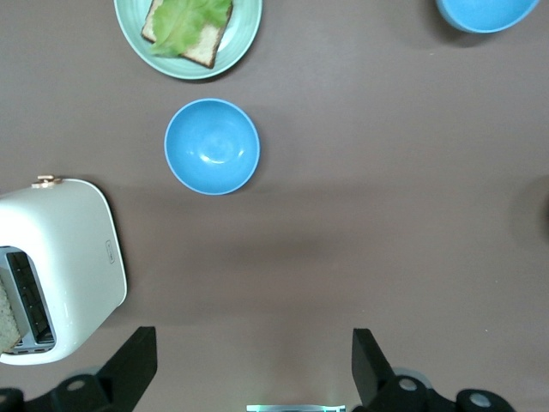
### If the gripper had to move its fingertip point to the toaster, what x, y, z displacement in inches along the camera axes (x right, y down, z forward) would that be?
(-10.2, 0.3, 9.8)

